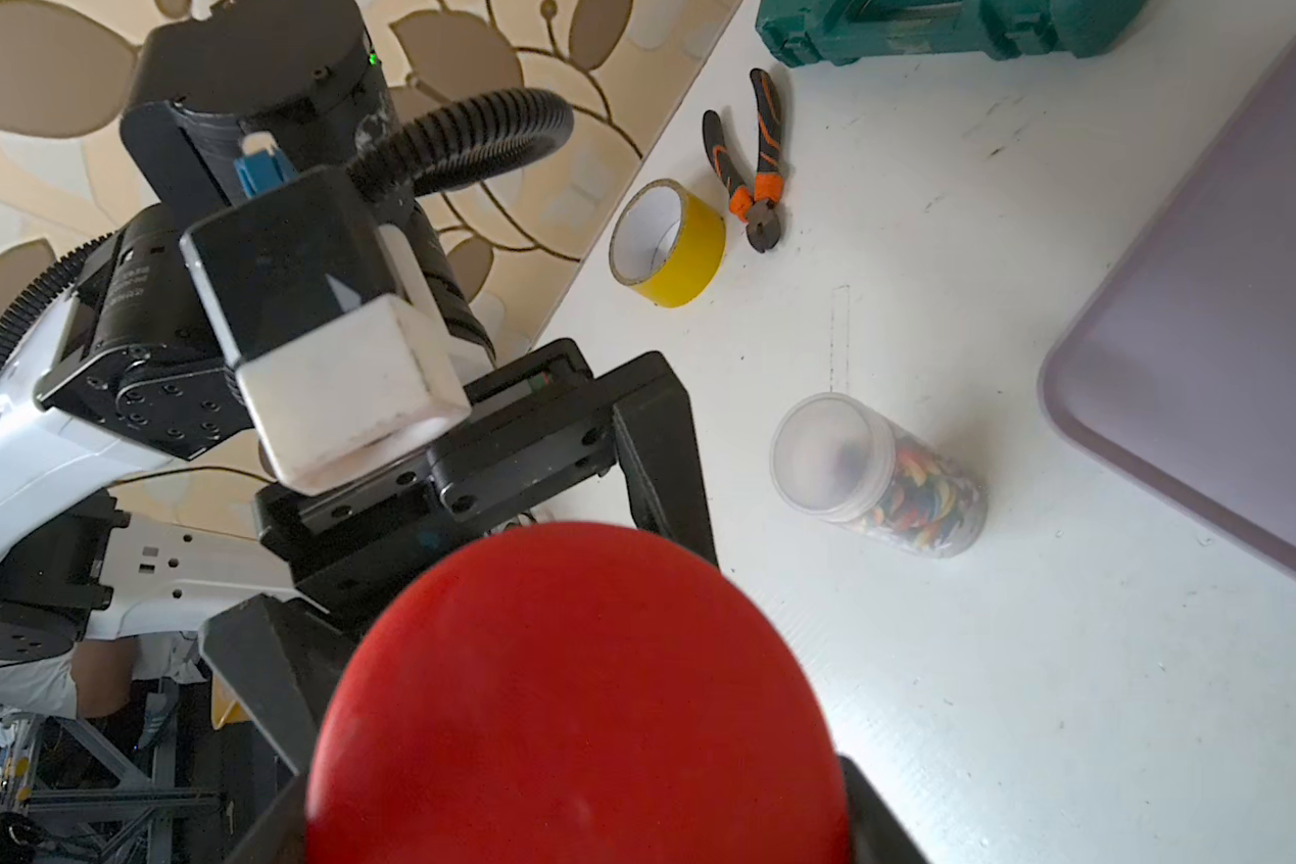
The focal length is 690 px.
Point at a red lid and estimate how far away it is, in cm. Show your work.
Location: (583, 846)
Edge pixels: (309, 783), (842, 783)
Size in the image = 842 - 309 = 533 px
Real size ~ 6.5 cm
Depth = focal length * real size / size in the image = 690 * 6.5 / 533 = 8.4 cm
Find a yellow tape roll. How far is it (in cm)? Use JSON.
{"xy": [659, 224], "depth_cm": 60.1}
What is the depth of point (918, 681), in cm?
36.8
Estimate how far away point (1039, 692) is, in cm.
32.7
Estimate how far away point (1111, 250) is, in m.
0.349
